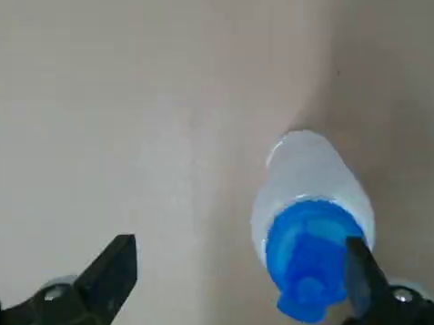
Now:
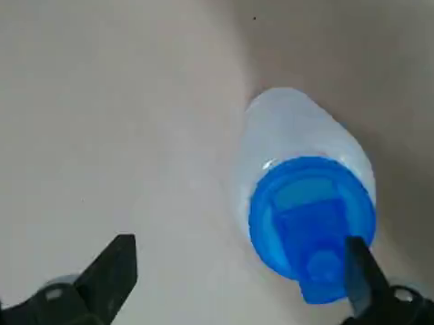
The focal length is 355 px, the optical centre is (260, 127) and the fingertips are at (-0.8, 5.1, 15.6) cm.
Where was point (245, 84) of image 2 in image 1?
[297, 114]
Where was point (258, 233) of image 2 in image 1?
[273, 248]
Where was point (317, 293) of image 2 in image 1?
[299, 311]
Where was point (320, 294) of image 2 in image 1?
[302, 312]
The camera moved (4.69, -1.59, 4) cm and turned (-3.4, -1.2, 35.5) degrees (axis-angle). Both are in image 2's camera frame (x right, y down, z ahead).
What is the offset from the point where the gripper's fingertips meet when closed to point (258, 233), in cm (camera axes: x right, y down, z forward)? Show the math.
Match in image 1: (273, 248)
Lens distortion: small
With the camera's turn undone = (273, 248) rotated by (3.4, 1.2, -35.5) degrees = (340, 195)
Disparity in x = 340 - 258 = 82 px
Pixels from centre = 340 - 260 = 80 px
Depth = (focal length * move right - pixels from centre * move ahead) / disparity = (355 * 4.69 - 80 * 4) / 82 = (1664.95 - 320) / 82 = 1344.95 / 82 = 16.4 cm
Right of the camera = (x - centre x) * depth / focal length = (258 - 260) * 16.4 / 355 = -0.1 cm
Down from the camera = (y - centre y) * depth / focal length = (233 - 127) * 16.4 / 355 = 4.9 cm
Offset = (right, down, depth) - fingertips = (-0.1, 4.9, 16.4) - (-0.8, 5.1, 15.6) = (0.7, -0.2, 0.8) cm
If I closed now, would that point be between the fingertips? maybe
